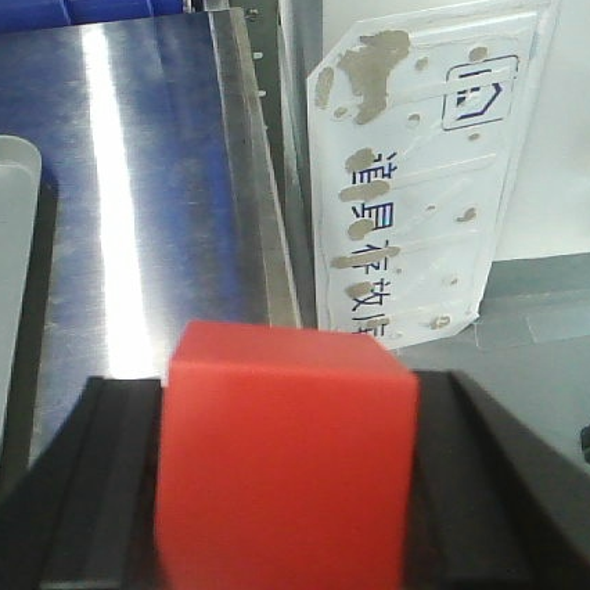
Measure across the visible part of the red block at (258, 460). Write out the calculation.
True size ≈ 3.3 cm
Endpoints: (161, 453), (410, 471)
Apparent size = √((410 − 161)² + (471 − 453)²) = 250 px
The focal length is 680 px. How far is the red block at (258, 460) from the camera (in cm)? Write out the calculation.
Distance = focal length × true size ÷ apparent size = 680 × 3.3 ÷ 250 = 9.0 cm
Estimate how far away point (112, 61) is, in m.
0.494
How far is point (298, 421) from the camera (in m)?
0.090
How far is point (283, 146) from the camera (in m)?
0.861
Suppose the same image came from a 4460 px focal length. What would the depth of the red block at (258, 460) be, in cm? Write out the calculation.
Distance = focal length × true size ÷ apparent size = 4460 × 3.3 ÷ 250 = 58.9 cm
